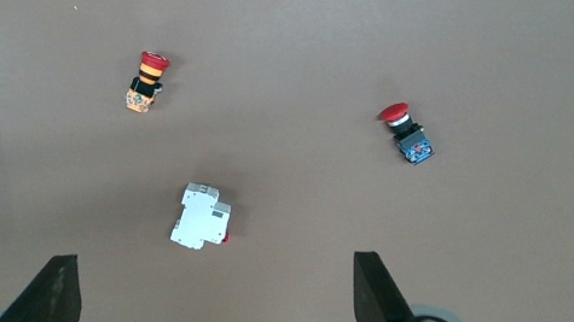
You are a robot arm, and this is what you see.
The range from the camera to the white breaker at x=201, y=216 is 61.9 cm.
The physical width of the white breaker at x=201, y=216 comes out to 6.4 cm.
